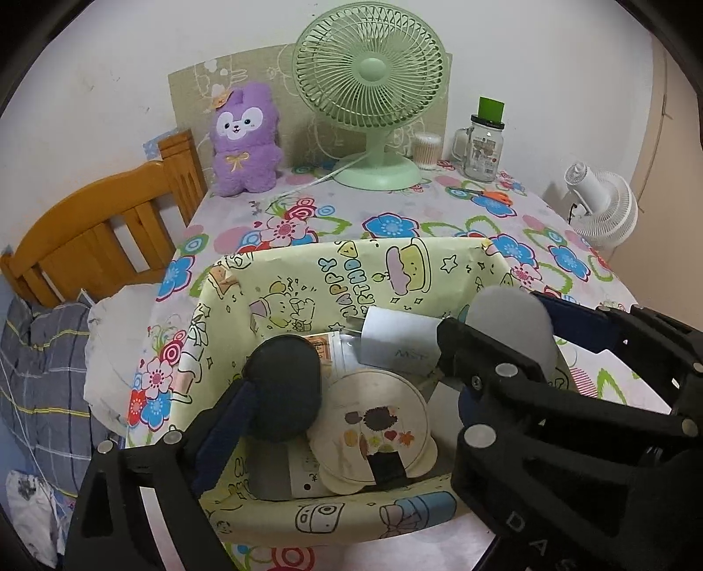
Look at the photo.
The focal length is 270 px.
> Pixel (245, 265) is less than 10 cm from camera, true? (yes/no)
No
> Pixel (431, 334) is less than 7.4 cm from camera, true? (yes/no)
No
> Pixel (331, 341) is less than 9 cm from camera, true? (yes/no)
No
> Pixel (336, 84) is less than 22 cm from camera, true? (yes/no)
No
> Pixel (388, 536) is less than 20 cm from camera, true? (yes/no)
Yes
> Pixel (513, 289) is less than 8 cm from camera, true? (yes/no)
No
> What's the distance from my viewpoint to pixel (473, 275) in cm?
Approximately 19 cm
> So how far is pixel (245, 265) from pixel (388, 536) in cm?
Approximately 17 cm
